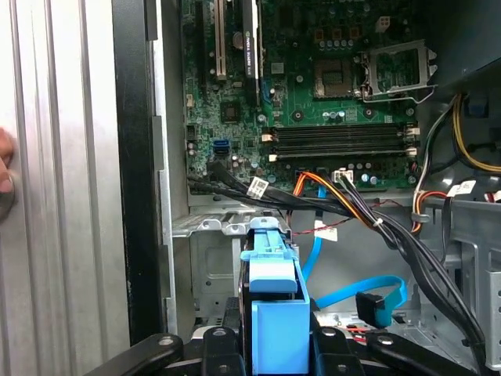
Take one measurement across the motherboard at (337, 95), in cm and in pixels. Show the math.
Real span ≈ 24.6 cm
Edges: (185, 95), (429, 95)
Apparent span = 429 - 185 = 244 px
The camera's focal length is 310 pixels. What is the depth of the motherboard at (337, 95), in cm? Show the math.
Depth = focal length × real span / apparent span = 310 × 24.6 / 244 = 31.3 cm
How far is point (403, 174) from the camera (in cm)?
32.8
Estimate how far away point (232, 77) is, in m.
0.329
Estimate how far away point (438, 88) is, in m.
0.296
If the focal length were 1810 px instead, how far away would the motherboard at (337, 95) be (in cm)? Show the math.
Depth = focal length × real span / apparent span = 1810 × 24.6 / 244 = 182.5 cm
